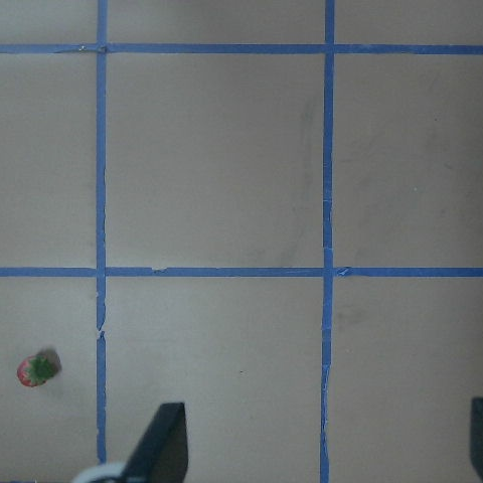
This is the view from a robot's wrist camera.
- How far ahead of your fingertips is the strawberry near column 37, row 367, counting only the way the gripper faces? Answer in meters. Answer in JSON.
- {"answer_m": 0.308}
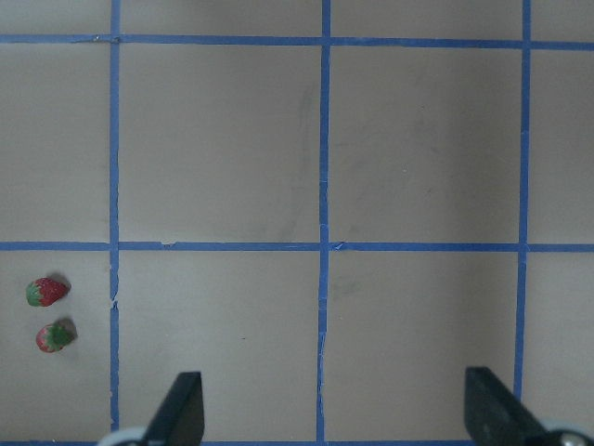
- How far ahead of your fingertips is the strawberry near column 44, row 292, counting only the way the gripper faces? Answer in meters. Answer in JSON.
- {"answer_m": 0.310}
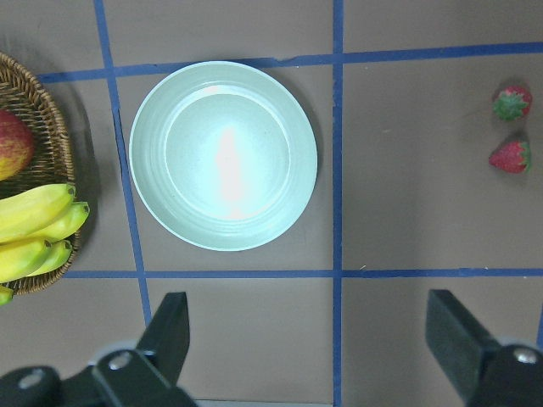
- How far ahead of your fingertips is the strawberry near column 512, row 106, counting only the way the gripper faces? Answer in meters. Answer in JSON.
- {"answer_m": 0.237}
